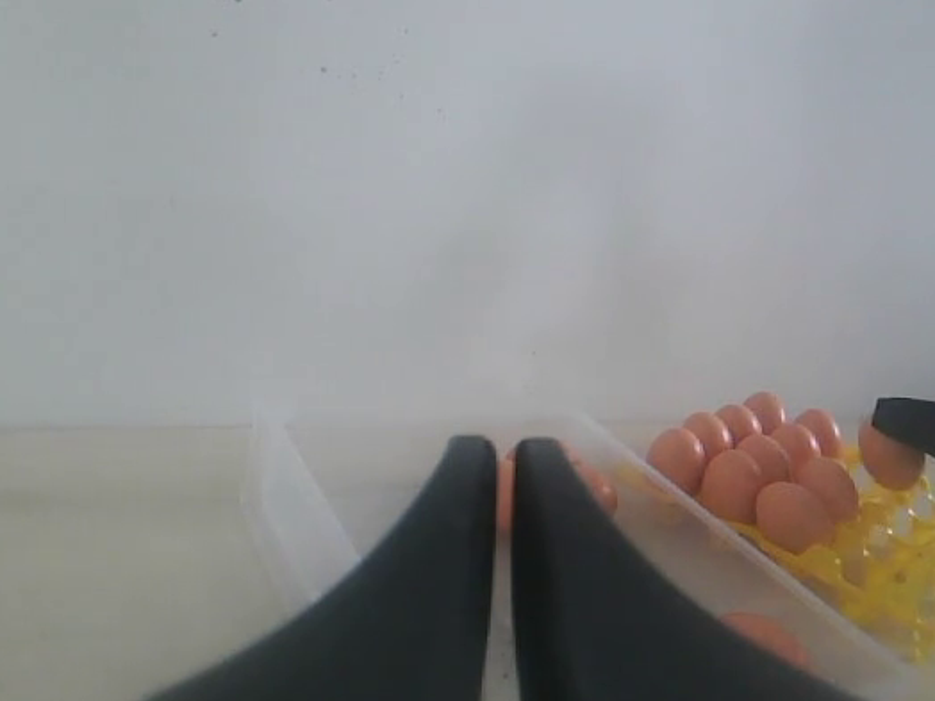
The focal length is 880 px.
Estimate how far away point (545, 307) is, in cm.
71.6
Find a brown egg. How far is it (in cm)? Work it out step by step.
Pixel: (793, 516)
Endpoints: (771, 540), (815, 495)
Apparent span = sqrt((815 - 771)^2 + (540 - 495)^2) = 63 px
Physical span: about 4.3 cm
Distance from the camera = focal length * physical span / apparent span = 880 * 4.3 / 63 = 60.1 cm
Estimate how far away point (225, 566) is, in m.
0.510
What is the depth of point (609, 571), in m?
0.078
